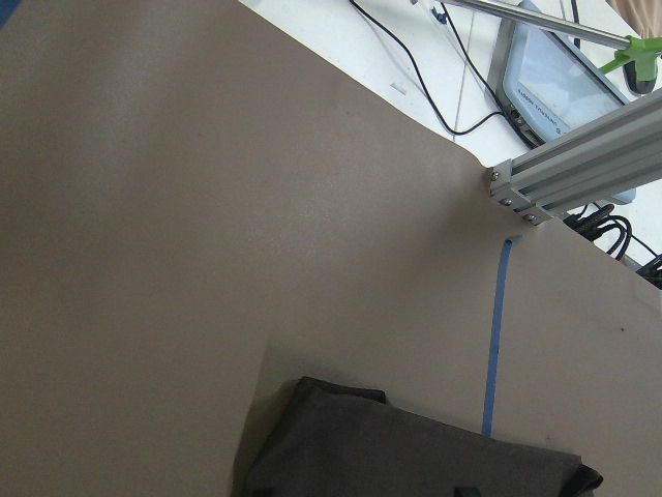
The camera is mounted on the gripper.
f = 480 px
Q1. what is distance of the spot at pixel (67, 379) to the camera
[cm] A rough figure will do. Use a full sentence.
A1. The spot at pixel (67, 379) appears at a camera distance of 24 cm.

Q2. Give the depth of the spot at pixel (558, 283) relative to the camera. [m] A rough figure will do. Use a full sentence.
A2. Looking through the camera, the spot at pixel (558, 283) is about 0.46 m away.

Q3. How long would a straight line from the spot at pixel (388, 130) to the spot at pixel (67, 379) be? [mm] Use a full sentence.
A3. The Euclidean distance from the spot at pixel (388, 130) to the spot at pixel (67, 379) measures 287 mm.

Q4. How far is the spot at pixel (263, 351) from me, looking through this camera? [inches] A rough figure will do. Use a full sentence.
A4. Relative to the camera, the spot at pixel (263, 351) sits at a depth of 12 in.

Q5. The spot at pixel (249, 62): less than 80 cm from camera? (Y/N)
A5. Y

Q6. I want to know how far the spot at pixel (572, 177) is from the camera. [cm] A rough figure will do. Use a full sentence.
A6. The spot at pixel (572, 177) appears at a camera distance of 39 cm.

